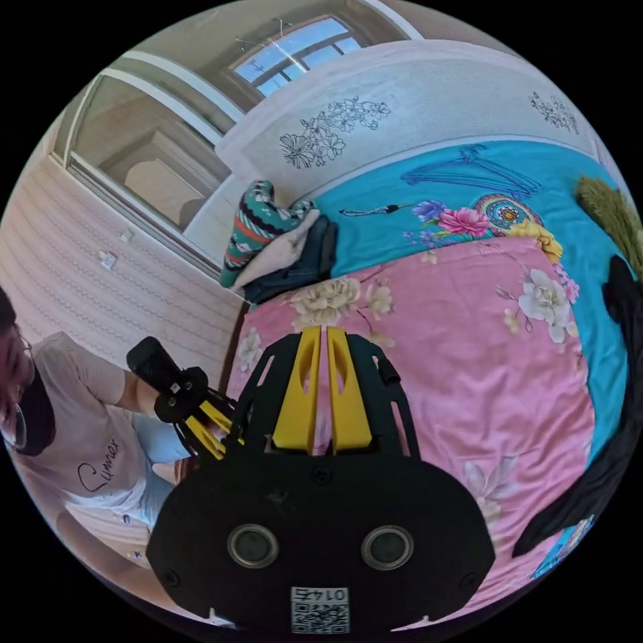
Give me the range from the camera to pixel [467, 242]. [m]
0.319
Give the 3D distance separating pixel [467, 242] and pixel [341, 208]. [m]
0.477
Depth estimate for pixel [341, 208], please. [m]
0.629
